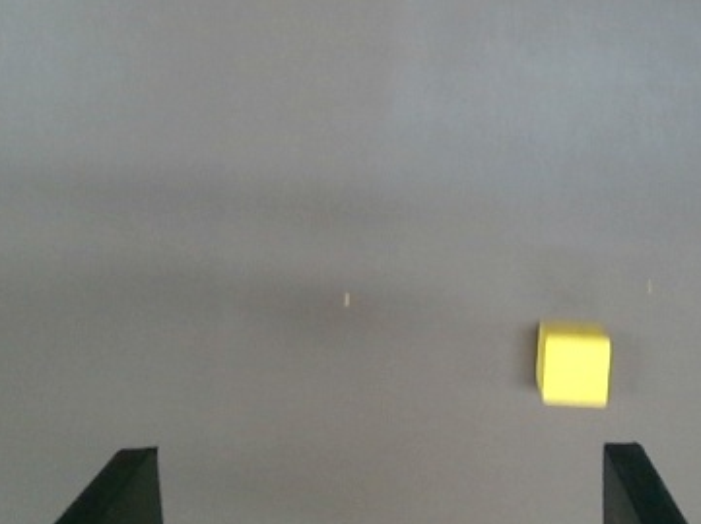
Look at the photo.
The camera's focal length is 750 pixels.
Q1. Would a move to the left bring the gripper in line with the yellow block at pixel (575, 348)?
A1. No.

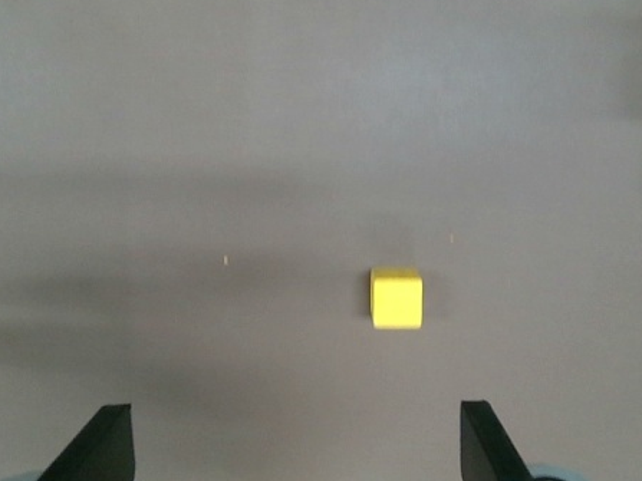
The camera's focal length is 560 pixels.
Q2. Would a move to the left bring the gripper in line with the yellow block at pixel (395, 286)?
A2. No.

